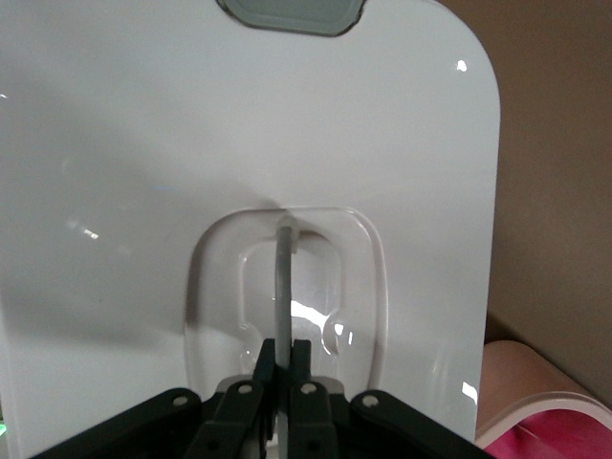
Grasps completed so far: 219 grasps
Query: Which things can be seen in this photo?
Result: A glossy white panel with a recess, a grey rod, a black gripper, a brown surface, and a pinkish rounded object with something bright pink inside.
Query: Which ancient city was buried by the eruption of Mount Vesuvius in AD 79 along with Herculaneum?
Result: Pompeii
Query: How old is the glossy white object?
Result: The photo doesn't show how old the white object is, so I can't tell.
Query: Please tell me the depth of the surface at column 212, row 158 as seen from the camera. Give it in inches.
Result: 6.7 in
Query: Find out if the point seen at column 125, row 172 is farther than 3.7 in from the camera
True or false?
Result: True
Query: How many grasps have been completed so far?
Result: 219 grasps
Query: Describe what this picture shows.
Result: A close view from a black gripper facing a shiny white panel with rounded corners and a moulded recess, with a brown surface and a pinkish rounded object off to the right.
